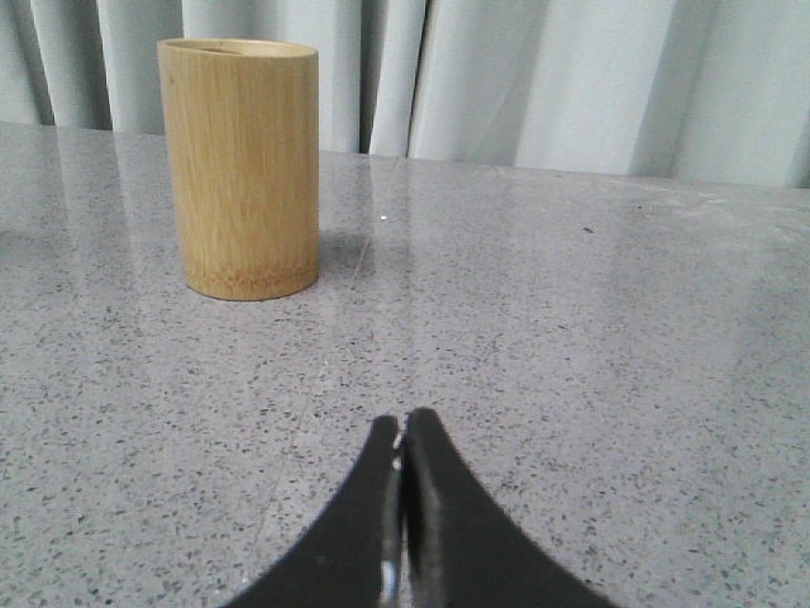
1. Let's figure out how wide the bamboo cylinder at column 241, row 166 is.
7.5 cm
